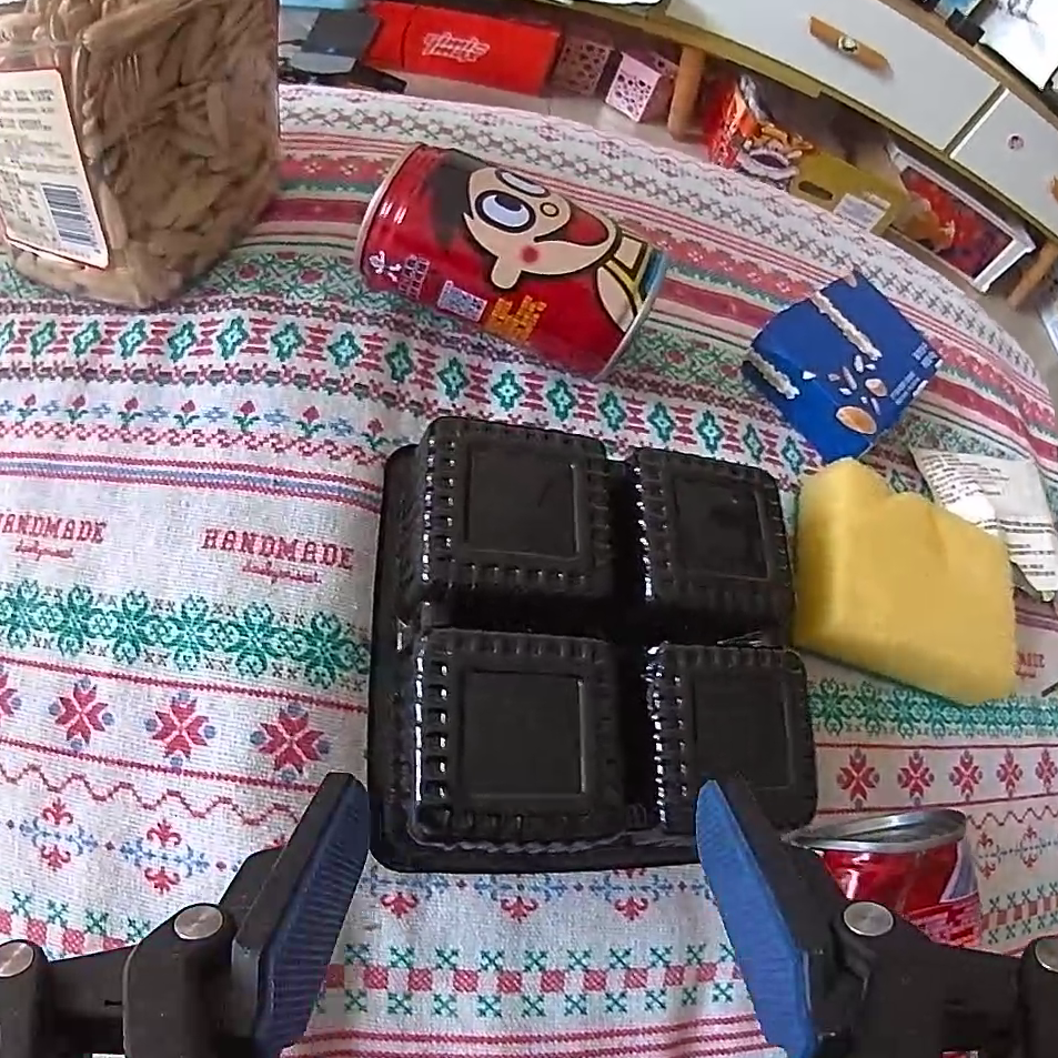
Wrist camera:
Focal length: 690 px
Measure the width of the black four-cell tray from the image. [metres] No need to be exact. Answer in JSON. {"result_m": 0.11}
what's the real distance the small blue box @ (x=837, y=362) to the crushed red can @ (x=912, y=863)
[metres] No need to be exact. Answer in JSON. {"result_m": 0.18}
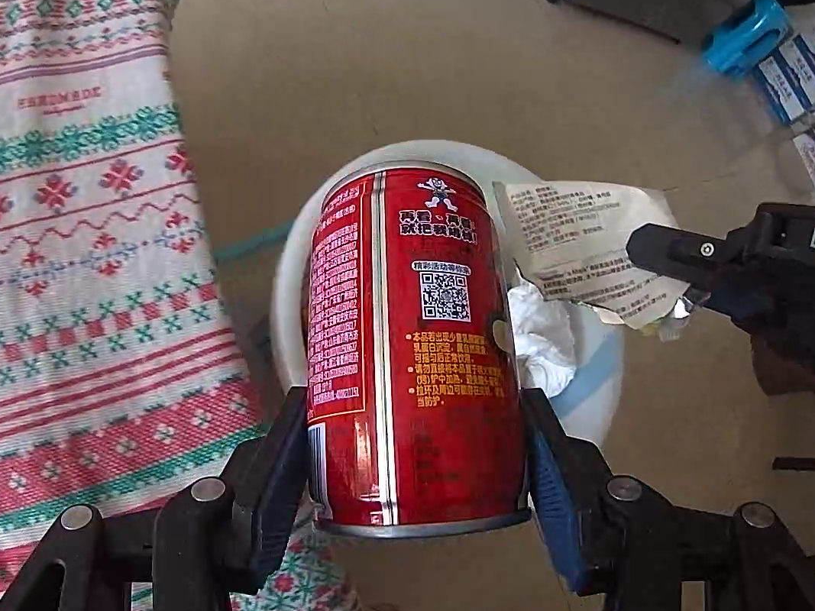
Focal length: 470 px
Measure the width of the red drink can from the image. [metres] No need to be exact. Answer in JSON. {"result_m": 0.04}
